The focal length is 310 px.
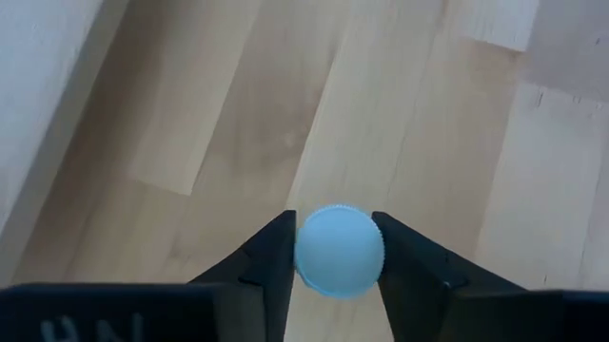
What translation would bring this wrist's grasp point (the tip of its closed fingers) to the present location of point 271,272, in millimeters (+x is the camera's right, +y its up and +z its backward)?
(-18, -2, 43)

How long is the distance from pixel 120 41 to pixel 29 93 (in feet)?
0.211

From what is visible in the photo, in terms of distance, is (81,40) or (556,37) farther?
(556,37)

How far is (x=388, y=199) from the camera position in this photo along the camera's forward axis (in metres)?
0.149

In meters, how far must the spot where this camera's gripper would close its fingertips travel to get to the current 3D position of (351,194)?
0.043

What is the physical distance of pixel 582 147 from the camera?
0.147 m

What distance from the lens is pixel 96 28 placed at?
0.404ft

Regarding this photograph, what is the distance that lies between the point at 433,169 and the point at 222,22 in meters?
0.134

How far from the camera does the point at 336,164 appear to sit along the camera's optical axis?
0.499 ft

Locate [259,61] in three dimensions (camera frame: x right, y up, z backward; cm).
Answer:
(-2.5, 5.9, -16.1)

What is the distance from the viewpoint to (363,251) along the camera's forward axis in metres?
0.089

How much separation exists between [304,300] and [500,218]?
100mm

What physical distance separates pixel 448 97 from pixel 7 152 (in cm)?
19.0

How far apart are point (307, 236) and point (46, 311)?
6.4 centimetres

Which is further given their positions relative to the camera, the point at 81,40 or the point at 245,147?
the point at 245,147

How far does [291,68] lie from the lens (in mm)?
160

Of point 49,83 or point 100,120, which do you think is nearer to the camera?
point 49,83

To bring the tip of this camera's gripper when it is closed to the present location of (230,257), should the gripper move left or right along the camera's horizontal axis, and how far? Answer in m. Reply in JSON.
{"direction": "left", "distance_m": 0.028}

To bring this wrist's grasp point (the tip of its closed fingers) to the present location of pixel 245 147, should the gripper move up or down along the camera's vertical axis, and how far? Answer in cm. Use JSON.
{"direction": "up", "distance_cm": 3.2}

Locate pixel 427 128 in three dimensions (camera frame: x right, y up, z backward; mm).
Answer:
(60, 22, -152)

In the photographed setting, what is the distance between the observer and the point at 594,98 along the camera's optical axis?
150mm

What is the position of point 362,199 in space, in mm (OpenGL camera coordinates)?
(26, -12, -149)

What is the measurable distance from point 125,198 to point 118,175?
1.2 centimetres

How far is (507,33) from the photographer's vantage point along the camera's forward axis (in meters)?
0.157

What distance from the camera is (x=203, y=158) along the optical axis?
156mm
